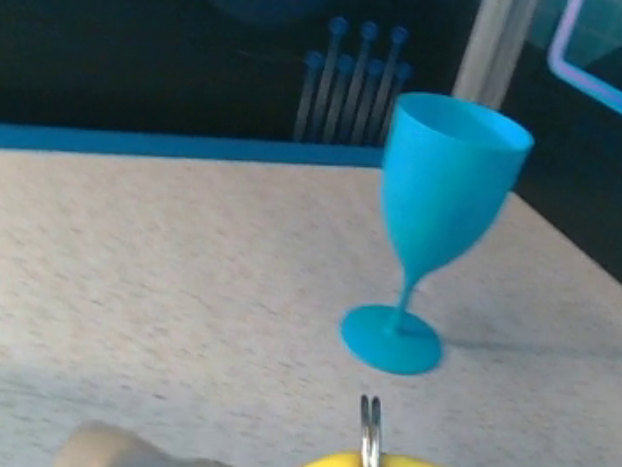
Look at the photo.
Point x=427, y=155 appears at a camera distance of 38 centimetres.
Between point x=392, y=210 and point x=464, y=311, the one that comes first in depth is point x=392, y=210.
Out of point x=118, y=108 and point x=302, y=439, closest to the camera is point x=302, y=439.
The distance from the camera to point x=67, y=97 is 67 centimetres.
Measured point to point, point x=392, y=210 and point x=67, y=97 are 39 centimetres apart.
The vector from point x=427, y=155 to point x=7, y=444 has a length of 26 centimetres.
